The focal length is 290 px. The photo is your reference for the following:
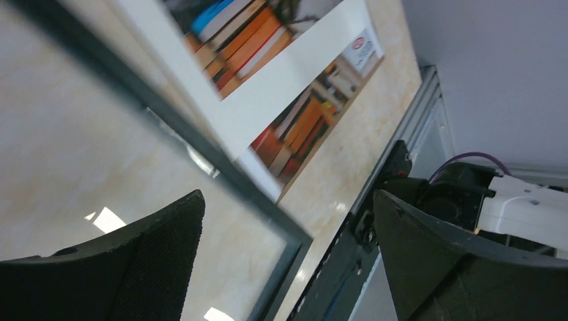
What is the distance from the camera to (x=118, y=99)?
201mm

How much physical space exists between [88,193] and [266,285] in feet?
0.66

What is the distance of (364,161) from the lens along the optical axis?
439 millimetres

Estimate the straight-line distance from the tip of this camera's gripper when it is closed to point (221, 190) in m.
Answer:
0.13

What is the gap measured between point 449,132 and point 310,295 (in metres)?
0.54

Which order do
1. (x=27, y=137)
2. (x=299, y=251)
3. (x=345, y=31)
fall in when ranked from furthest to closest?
(x=345, y=31) > (x=299, y=251) > (x=27, y=137)

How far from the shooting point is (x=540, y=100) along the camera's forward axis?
54.1cm

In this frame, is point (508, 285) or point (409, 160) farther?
point (409, 160)

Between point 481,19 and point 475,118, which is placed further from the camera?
point 475,118

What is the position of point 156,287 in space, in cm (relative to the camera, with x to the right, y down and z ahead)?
(-4.4, 4.2, 9.5)

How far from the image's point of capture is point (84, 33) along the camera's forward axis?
0.18 metres

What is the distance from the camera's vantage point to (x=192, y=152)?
0.796 ft

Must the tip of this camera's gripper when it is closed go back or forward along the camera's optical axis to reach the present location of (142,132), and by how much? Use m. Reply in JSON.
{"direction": "forward", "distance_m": 0.064}

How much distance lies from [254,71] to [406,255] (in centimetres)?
22.6

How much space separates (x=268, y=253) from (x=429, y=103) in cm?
47.3

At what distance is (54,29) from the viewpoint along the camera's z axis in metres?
0.17

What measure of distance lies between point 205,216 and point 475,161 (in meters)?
0.71

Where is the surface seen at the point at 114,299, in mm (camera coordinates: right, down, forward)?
(-44, 36, 73)

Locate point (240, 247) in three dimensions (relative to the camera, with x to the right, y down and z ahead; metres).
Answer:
(-0.048, 0.086, 0.286)

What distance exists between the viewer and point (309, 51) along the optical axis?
33.1 cm

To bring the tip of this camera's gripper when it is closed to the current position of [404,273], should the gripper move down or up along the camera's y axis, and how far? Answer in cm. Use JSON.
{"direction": "down", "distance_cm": 2.3}

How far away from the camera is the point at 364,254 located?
44.6 cm

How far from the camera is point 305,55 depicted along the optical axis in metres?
0.33

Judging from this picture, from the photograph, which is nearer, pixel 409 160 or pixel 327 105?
pixel 327 105

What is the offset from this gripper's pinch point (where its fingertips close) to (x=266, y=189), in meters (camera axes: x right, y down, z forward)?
(-0.024, 0.011, 0.153)

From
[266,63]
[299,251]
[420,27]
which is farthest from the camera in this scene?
[420,27]

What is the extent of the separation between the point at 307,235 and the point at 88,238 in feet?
0.75
